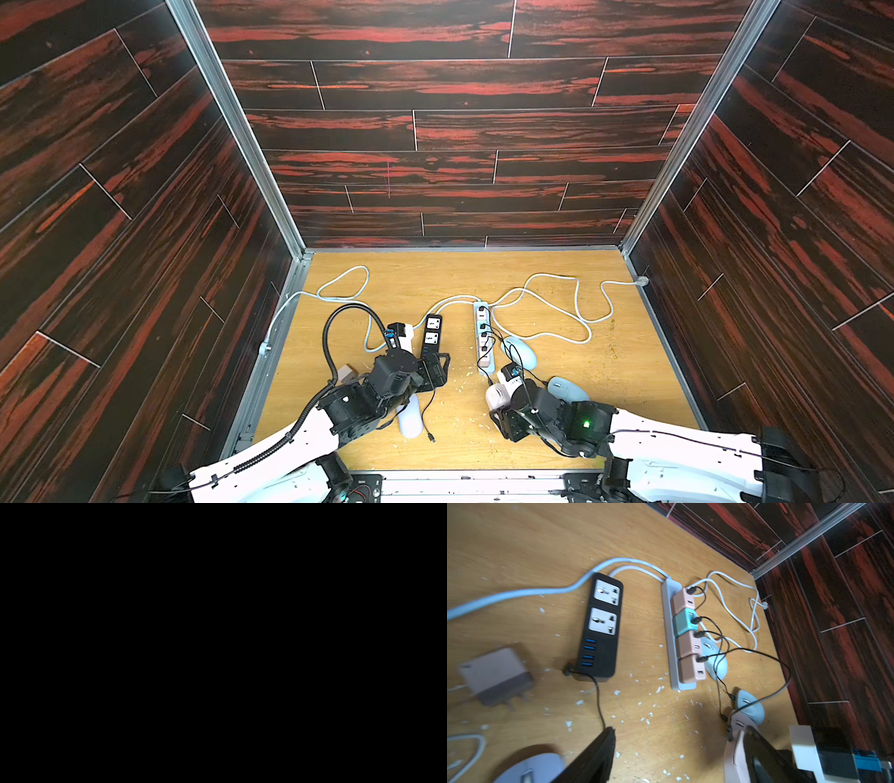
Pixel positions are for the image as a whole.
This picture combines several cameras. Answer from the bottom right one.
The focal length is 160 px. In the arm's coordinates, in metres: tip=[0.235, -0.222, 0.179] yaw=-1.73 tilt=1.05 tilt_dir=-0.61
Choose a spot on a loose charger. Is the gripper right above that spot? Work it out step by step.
Loose charger: at (495, 674)
Where the gripper would land: (603, 726)
Gap right in the image ≈ -0.117 m
Gap up in the image ≈ 0.048 m
Image right, in the arm's axes = (cos(yaw), sin(yaw)) = (cos(-1.73), sin(-1.73)) = (-0.159, -0.987)
Image up, in the arm's axes = (-sin(yaw), cos(yaw)) = (0.987, -0.159)
Move = gap right * image right + gap up * image up = -0.117 * (-0.159, -0.987) + 0.048 * (0.987, -0.159) = (0.066, 0.108) m
Goal = tip + move = (0.235, -0.222) + (0.066, 0.108) = (0.301, -0.114) m
Length of the move = sqrt(0.066^2 + 0.108^2) = 0.127 m
Lined up (within 0.02 m)? 0.127 >= 0.02, so no
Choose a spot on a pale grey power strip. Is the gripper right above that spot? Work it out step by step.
Pale grey power strip: at (670, 647)
Where the gripper would land: (603, 726)
Gap right in the image ≈ 0.100 m
Gap up in the image ≈ 0.132 m
Image right, in the arm's axes = (cos(yaw), sin(yaw)) = (cos(-1.73), sin(-1.73)) = (-0.159, -0.987)
Image up, in the arm's axes = (-sin(yaw), cos(yaw)) = (0.987, -0.159)
Move = gap right * image right + gap up * image up = 0.100 * (-0.159, -0.987) + 0.132 * (0.987, -0.159) = (0.114, -0.120) m
Goal = tip + move = (0.235, -0.222) + (0.114, -0.120) = (0.349, -0.342) m
Length of the move = sqrt(0.114^2 + (-0.120)^2) = 0.166 m
Lined up (within 0.02 m)? 0.166 >= 0.02, so no
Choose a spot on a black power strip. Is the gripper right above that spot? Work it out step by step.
Black power strip: at (602, 629)
Where the gripper would land: (603, 726)
Gap right in the image ≈ -0.030 m
Gap up in the image ≈ 0.121 m
Image right, in the arm's axes = (cos(yaw), sin(yaw)) = (cos(-1.73), sin(-1.73)) = (-0.159, -0.987)
Image up, in the arm's axes = (-sin(yaw), cos(yaw)) = (0.987, -0.159)
Move = gap right * image right + gap up * image up = -0.030 * (-0.159, -0.987) + 0.121 * (0.987, -0.159) = (0.124, 0.010) m
Goal = tip + move = (0.235, -0.222) + (0.124, 0.010) = (0.359, -0.212) m
Length of the move = sqrt(0.124^2 + 0.010^2) = 0.124 m
Lined up (within 0.02 m)? 0.124 >= 0.02, so no
